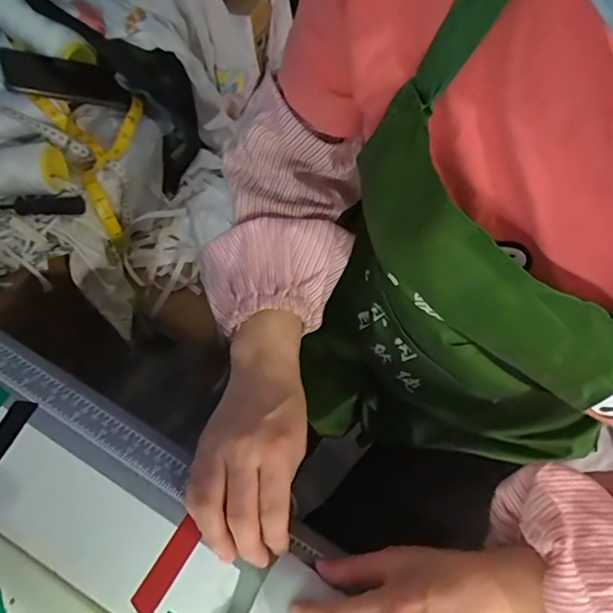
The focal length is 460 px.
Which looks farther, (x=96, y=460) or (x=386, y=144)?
(x=96, y=460)

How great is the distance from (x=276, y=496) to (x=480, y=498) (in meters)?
0.31

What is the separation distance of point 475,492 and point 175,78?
0.64 meters

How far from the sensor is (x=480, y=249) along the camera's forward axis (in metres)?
0.24

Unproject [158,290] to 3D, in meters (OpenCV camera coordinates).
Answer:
(-0.223, -0.024, 0.699)

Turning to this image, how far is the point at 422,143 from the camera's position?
0.25 metres

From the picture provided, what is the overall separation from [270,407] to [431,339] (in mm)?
152

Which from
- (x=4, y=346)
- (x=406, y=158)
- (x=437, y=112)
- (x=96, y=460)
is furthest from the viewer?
(x=4, y=346)

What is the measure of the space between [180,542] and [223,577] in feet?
0.12

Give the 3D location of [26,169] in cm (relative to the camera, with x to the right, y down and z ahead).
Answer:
(-35.8, -17.6, 59.3)

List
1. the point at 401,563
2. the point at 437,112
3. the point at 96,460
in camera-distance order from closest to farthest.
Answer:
the point at 437,112, the point at 401,563, the point at 96,460

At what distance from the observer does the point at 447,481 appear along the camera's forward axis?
0.51m

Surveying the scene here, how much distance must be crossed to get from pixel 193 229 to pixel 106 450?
47.0cm

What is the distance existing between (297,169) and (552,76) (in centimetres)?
21.3

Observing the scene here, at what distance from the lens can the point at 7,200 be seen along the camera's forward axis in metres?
0.59

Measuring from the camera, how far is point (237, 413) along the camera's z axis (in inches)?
12.69

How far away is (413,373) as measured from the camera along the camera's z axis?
0.46 meters

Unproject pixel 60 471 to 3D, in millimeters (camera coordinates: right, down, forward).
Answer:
(-176, 118, 332)

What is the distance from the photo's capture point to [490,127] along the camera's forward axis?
8.99 inches

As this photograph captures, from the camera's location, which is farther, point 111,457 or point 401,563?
point 111,457

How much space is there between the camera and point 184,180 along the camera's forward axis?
0.75 metres

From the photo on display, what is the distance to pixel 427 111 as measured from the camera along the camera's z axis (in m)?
0.24

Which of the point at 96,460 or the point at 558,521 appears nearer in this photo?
the point at 558,521
